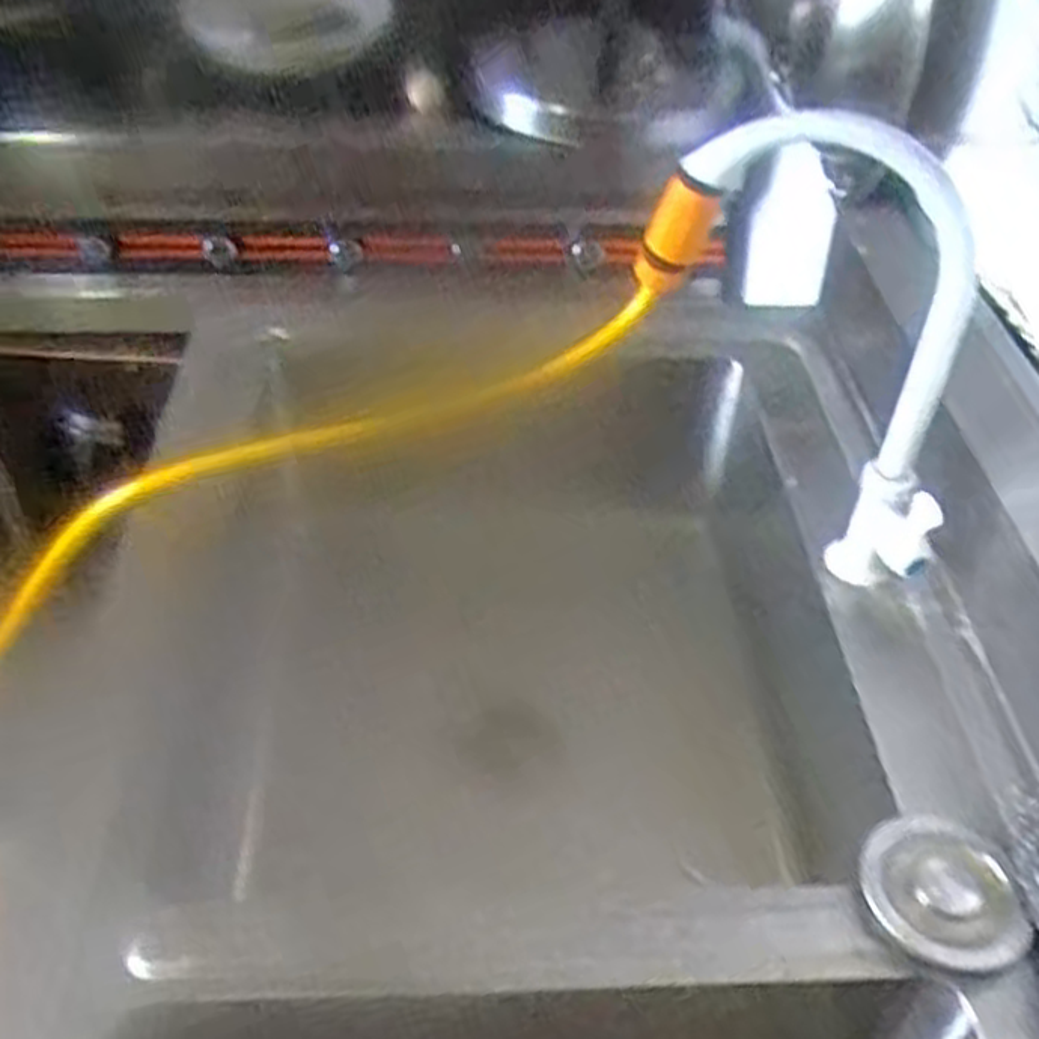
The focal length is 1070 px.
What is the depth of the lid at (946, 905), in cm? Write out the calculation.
Edge pixels: (861, 894), (1020, 894)
True size ≈ 8.2 cm
Size in pixels = 1020 − 861 = 159 px
Distance from the camera = focal length × true size ÷ size in pixels = 1070 × 8.2 ÷ 159 = 55.2 cm
